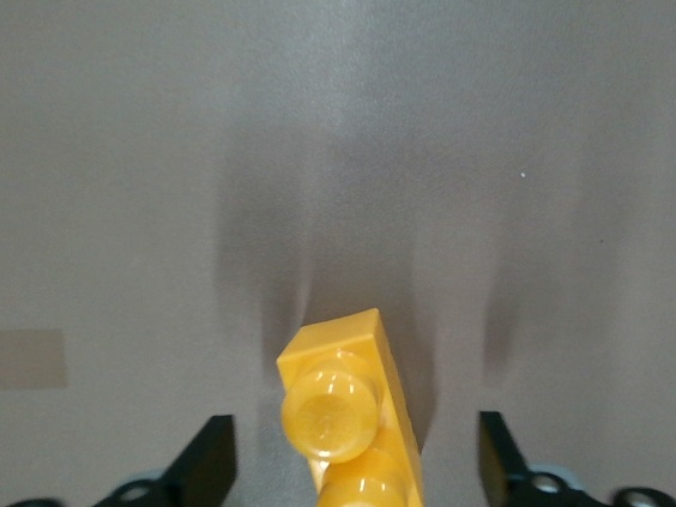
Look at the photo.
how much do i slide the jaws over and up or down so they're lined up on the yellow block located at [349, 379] 0.0 centimeters to the left, 3.0 centimeters up
